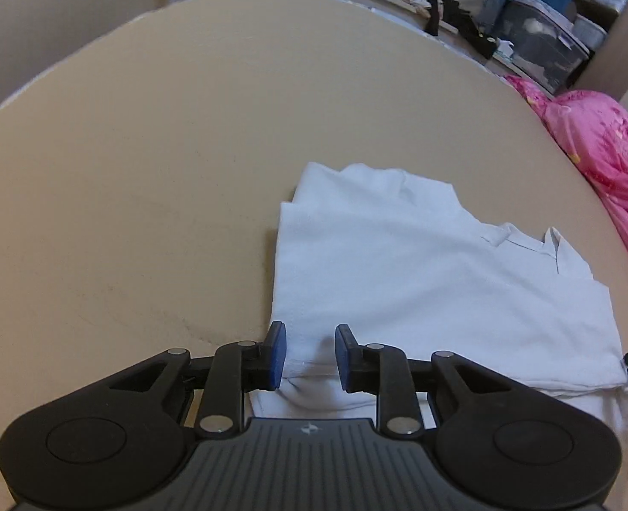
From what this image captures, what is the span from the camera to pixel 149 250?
0.19 m

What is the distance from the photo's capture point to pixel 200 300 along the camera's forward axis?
18.1 cm

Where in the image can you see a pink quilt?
[611,169]

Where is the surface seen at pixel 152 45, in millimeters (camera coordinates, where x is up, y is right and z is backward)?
(306, -237, -347)

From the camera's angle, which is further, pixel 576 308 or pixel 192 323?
pixel 576 308

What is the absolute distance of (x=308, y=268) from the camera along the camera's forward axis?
182 mm

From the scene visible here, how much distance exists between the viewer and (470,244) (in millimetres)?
248

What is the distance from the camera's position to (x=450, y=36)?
1.40 metres

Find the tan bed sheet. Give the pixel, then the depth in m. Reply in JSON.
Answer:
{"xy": [149, 160], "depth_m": 0.228}

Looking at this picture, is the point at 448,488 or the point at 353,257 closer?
the point at 448,488

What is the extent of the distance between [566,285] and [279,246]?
0.36 m

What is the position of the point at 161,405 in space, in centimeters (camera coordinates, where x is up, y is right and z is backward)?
(-3.5, -3.6, -6.3)

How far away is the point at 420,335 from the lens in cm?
18.3

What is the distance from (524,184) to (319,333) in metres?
0.48

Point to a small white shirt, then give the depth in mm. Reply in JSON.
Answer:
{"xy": [406, 276], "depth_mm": 202}

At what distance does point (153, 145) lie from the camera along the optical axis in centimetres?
23.8

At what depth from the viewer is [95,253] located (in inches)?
6.79

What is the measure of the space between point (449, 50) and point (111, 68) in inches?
47.13

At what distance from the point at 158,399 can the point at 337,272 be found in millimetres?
134

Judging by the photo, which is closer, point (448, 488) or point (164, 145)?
point (448, 488)
